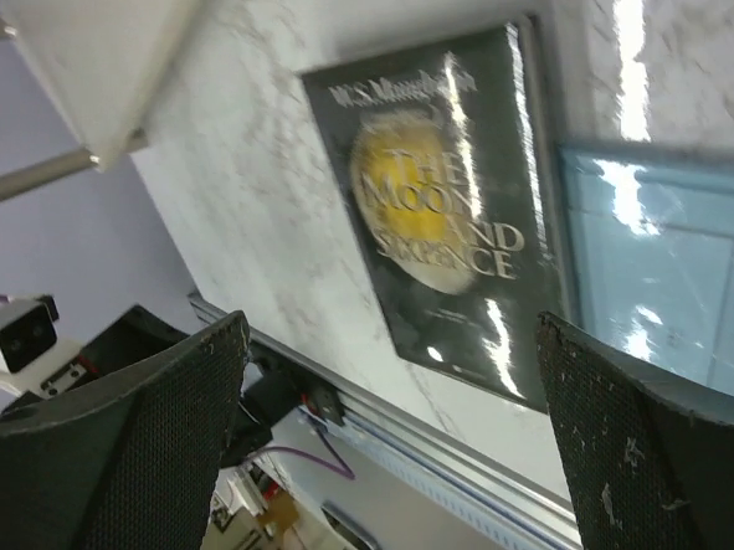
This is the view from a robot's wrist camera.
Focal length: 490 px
Please say whether the book at (x=435, y=132) lies to the right of the robot's hand.

yes

How far should the end effector advance along its axis to be level with the book at (x=435, y=132)? Use a full sentence.

The approach-axis offset between the TCP and the book at (x=435, y=132) is 11.6 centimeters.

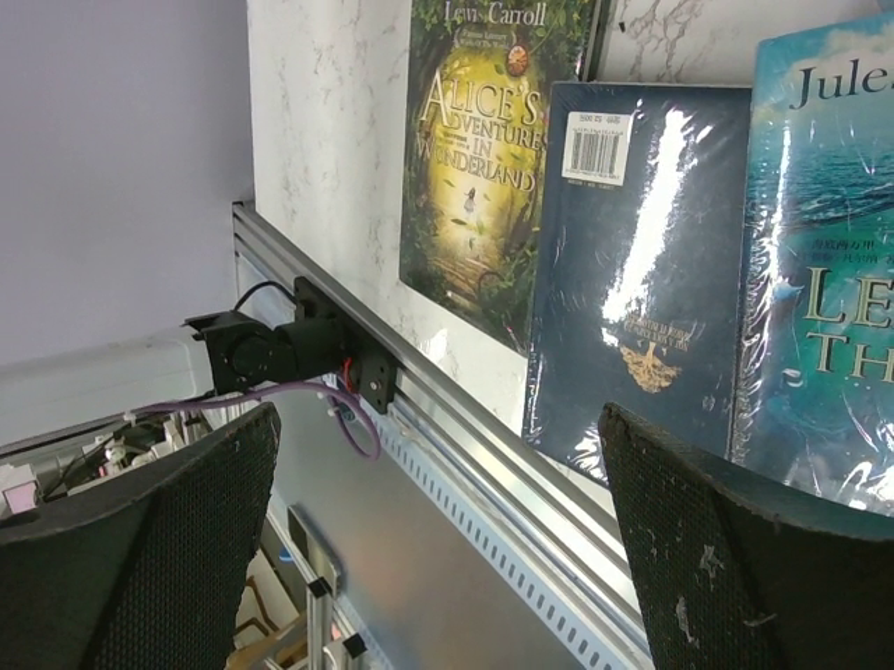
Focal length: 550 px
Please say whether the teal book at (x=815, y=394) lies to the right of the robot's hand.

yes

How far should the end effector advance along its axis to be level with the teal book at (x=815, y=394)? Use a full sentence.

The approach-axis offset between the TCP and the teal book at (x=815, y=394) is 3.0 centimeters.

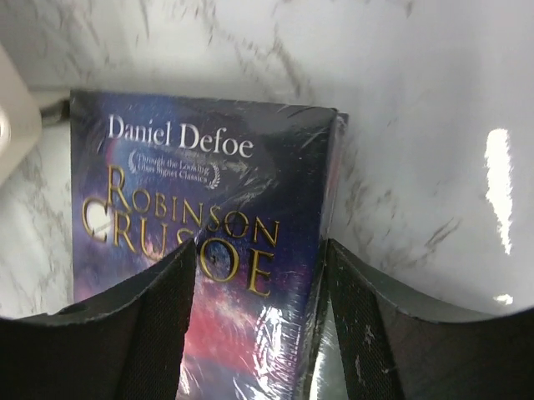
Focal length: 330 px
Please say whether the book at (x=232, y=175) lies to the right of the robot's hand.

no

How far should the end effector advance along its axis to be level with the book at (x=232, y=175)? Use a full sentence.

The approach-axis offset between the TCP and the book at (x=232, y=175) is 0.5 centimeters.

